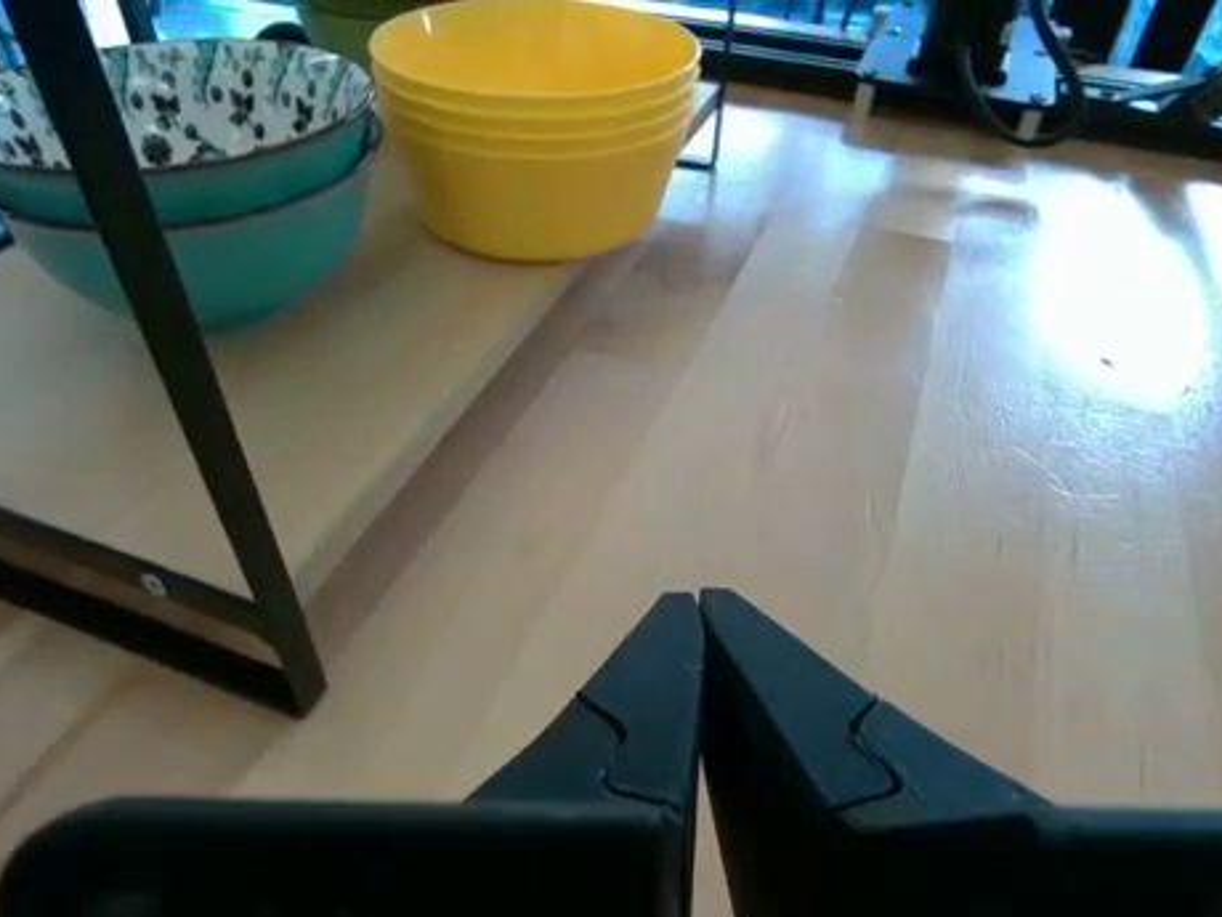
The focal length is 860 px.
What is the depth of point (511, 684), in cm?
24.1
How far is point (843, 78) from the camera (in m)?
0.598
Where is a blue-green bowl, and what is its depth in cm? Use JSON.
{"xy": [259, 256], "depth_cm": 24.0}
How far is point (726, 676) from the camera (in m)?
0.081
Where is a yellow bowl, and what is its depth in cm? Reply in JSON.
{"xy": [495, 54], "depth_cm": 33.8}
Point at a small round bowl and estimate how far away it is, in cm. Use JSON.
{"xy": [243, 107], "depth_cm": 29.8}
